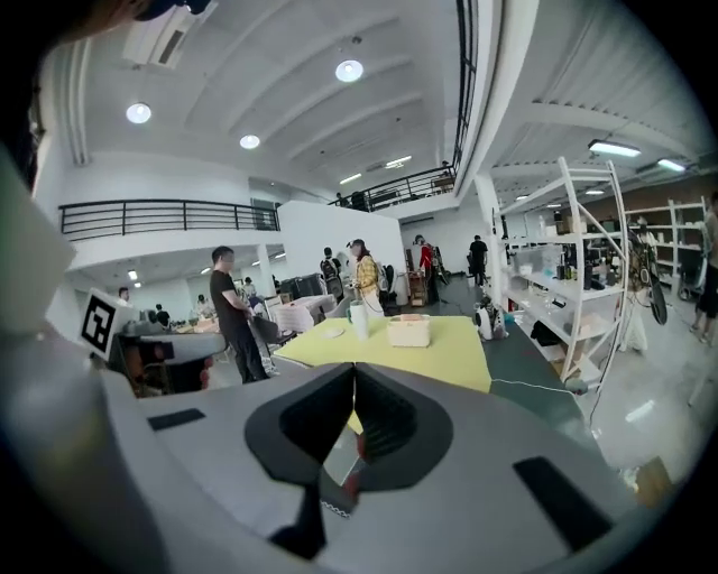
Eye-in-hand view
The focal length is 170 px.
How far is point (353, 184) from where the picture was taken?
884.6 centimeters

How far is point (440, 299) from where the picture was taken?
359.2 centimeters

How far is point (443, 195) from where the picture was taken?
457.6 centimeters

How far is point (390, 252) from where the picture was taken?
414.3 centimeters

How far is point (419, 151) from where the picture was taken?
682.9 centimeters

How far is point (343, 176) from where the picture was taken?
857.4 centimeters

